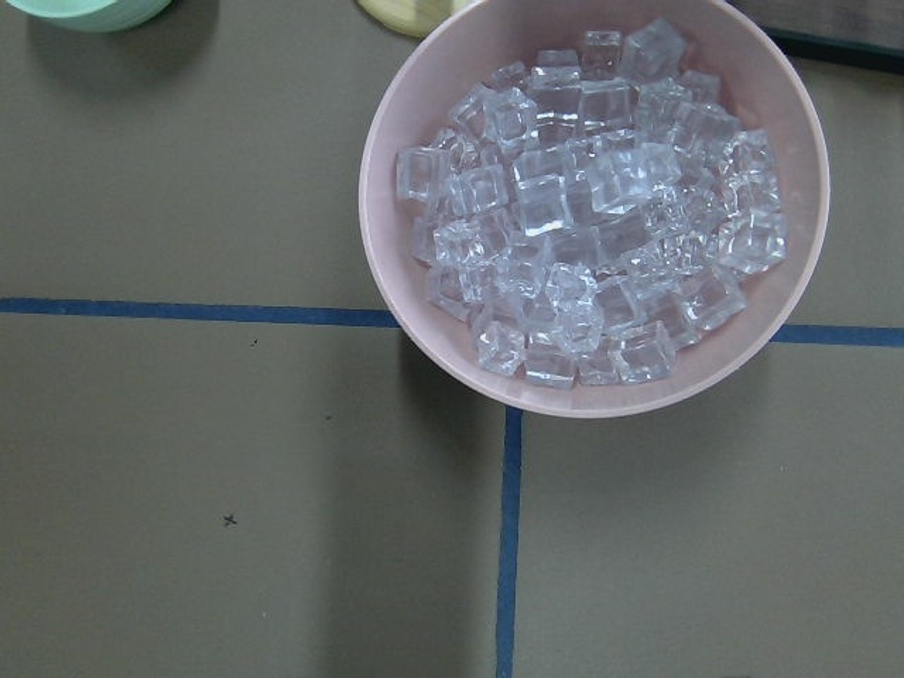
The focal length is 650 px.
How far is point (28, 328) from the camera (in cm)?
41.9
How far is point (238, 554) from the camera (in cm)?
39.1
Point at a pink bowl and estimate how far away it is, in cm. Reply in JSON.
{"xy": [495, 34], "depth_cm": 31.9}
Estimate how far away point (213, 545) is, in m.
0.39
